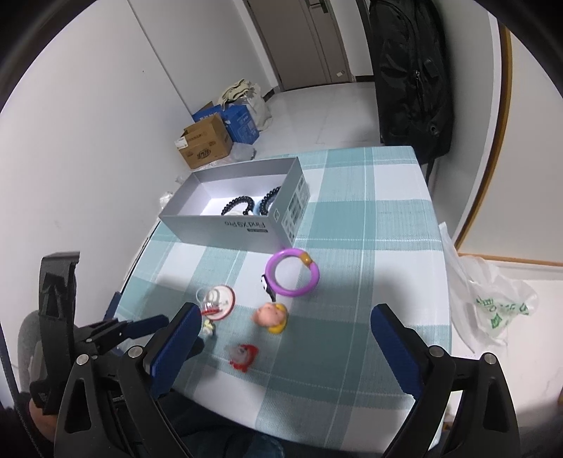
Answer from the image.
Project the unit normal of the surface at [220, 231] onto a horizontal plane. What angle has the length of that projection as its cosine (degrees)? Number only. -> 1
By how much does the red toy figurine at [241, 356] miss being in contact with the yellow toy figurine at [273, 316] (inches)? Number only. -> 0.8
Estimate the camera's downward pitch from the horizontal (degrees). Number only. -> 45
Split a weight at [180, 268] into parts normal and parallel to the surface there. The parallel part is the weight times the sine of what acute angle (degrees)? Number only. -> 0
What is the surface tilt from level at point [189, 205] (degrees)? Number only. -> 90
